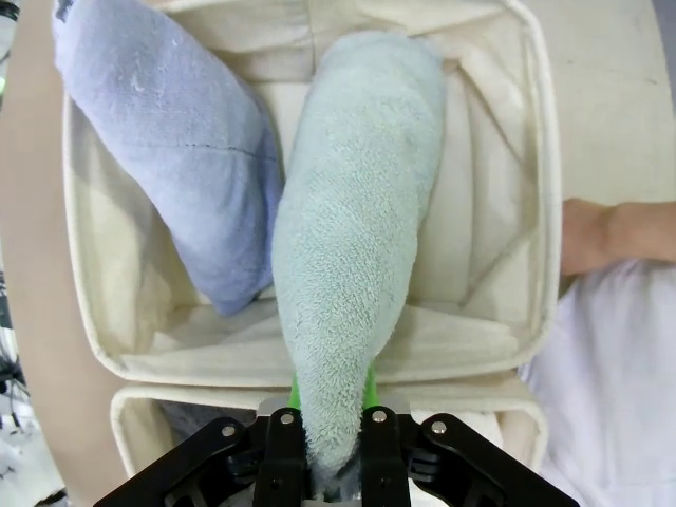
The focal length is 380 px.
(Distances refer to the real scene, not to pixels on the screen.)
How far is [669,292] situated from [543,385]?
0.158 m

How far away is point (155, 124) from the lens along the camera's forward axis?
0.172 meters

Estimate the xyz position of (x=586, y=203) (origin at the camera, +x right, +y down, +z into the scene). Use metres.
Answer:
(0.278, -0.066, 0.364)

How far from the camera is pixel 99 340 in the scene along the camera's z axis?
0.204 meters

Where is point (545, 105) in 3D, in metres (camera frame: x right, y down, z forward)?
(0.117, -0.089, 0.182)

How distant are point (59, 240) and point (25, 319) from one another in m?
0.134

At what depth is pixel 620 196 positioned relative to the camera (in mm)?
1113

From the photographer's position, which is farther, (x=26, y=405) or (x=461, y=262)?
(x=26, y=405)

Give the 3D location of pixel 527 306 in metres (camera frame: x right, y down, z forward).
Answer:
(0.119, 0.028, 0.220)

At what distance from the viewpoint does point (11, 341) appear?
0.530 m

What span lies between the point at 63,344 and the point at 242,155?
333 mm

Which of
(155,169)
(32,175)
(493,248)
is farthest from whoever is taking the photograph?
(32,175)

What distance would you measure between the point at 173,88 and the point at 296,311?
0.463ft

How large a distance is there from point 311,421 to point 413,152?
0.399 feet

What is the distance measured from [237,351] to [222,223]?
0.082m

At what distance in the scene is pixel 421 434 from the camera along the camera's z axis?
0.095 meters

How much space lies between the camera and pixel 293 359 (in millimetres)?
115

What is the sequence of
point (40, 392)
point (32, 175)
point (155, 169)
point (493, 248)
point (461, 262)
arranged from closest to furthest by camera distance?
point (155, 169), point (493, 248), point (461, 262), point (32, 175), point (40, 392)

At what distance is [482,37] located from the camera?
0.202 metres

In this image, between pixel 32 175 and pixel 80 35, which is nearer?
pixel 80 35

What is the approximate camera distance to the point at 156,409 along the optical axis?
27.1 centimetres

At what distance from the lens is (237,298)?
0.952 feet

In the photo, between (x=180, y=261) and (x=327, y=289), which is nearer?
(x=327, y=289)
